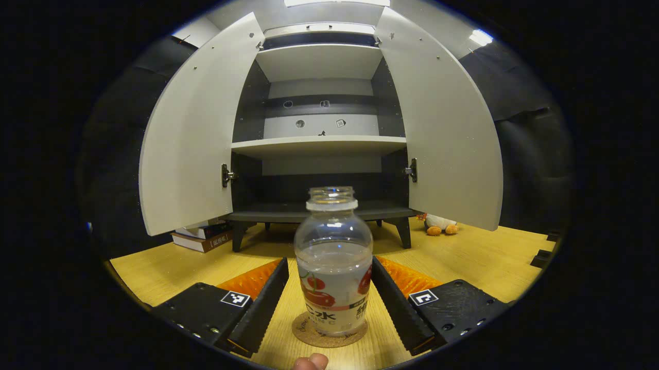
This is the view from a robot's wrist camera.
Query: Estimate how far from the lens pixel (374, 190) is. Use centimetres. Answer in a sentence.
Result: The z-distance from the camera to pixel (374, 190) is 60.3 centimetres.
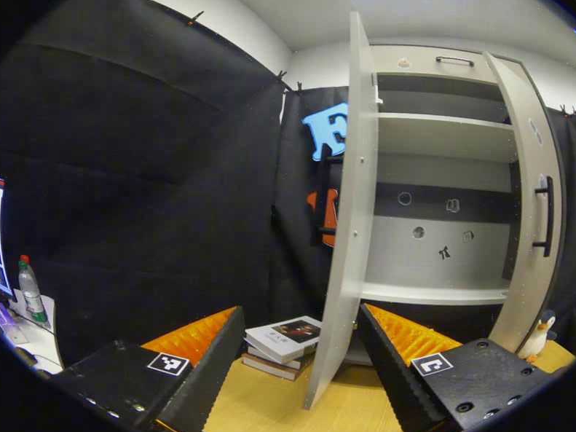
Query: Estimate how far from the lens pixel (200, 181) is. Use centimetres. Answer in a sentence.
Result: The z-distance from the camera to pixel (200, 181) is 77.2 centimetres.
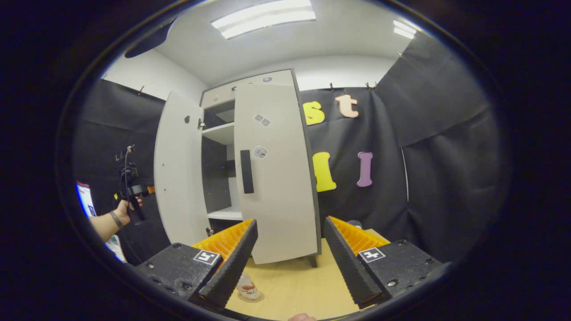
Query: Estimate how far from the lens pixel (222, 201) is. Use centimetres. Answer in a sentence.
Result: The z-distance from the camera to pixel (222, 201) is 73.4 centimetres.
